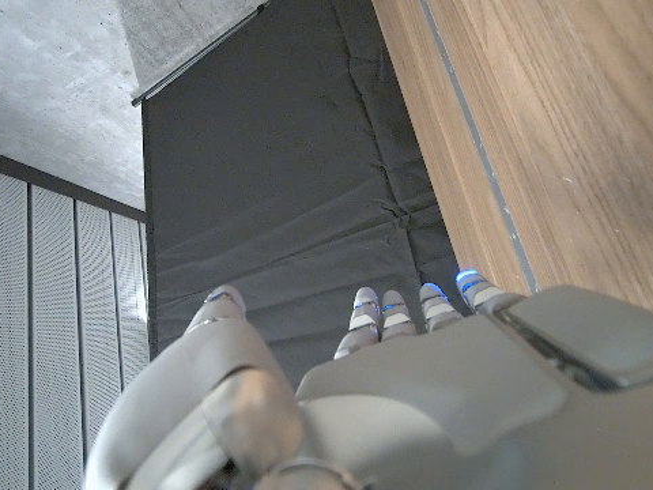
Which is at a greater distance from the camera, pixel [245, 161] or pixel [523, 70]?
Pixel [245, 161]
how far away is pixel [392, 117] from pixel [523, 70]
0.538 m
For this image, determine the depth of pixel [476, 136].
0.311 m
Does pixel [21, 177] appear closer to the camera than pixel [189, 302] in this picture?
No
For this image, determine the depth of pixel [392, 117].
0.720 m
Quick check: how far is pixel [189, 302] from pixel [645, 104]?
0.910 m
